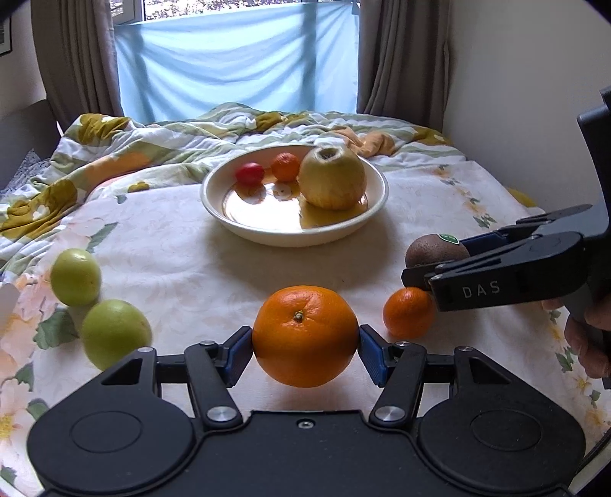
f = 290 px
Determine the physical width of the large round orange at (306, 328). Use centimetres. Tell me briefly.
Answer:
Just about 5.1 cm.
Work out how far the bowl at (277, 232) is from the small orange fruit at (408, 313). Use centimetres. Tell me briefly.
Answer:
They're about 11.5 cm apart.
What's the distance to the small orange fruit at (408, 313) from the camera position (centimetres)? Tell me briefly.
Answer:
Its depth is about 18.1 cm.
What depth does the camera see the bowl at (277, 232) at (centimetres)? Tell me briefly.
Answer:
Looks like 22.0 cm.
